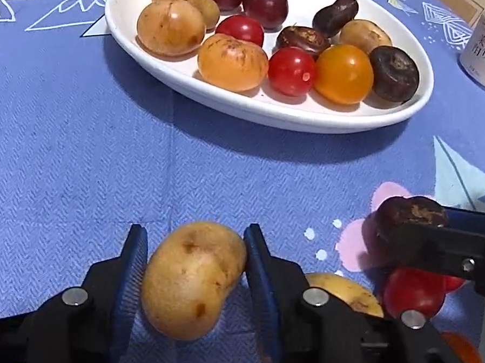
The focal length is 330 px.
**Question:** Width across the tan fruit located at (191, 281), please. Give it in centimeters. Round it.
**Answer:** Roughly 3 centimeters

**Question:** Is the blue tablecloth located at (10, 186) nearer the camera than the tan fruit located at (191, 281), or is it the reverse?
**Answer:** The tan fruit

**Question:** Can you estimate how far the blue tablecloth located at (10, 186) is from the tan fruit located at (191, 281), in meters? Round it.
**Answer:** Roughly 0.11 meters

